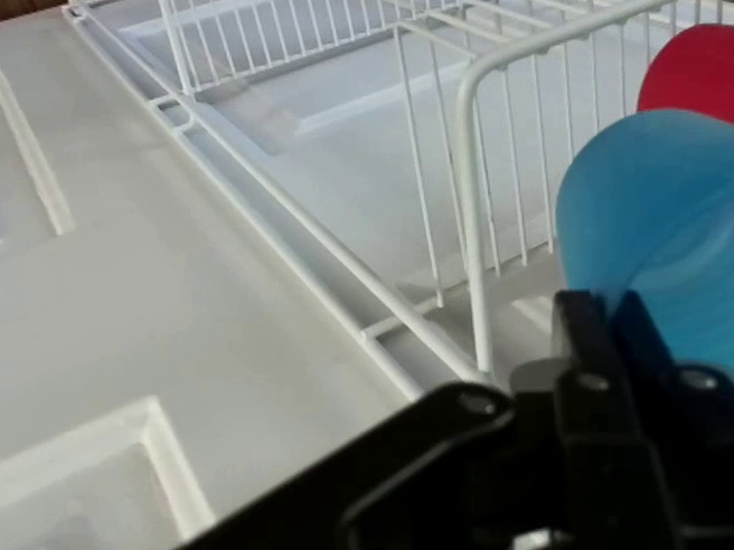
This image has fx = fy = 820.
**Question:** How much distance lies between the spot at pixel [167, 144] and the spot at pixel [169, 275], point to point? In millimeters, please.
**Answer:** Around 160 mm.

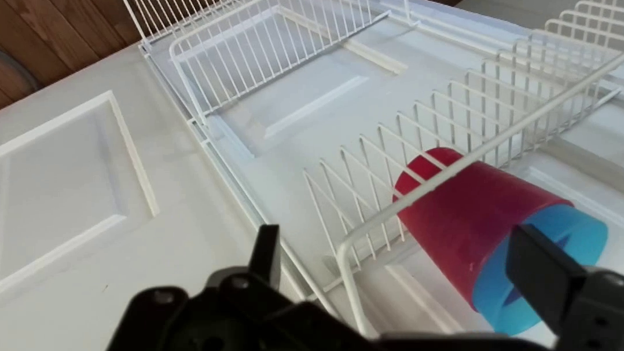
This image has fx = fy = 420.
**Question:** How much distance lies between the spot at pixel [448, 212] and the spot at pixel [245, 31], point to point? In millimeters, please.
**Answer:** Around 585 mm.

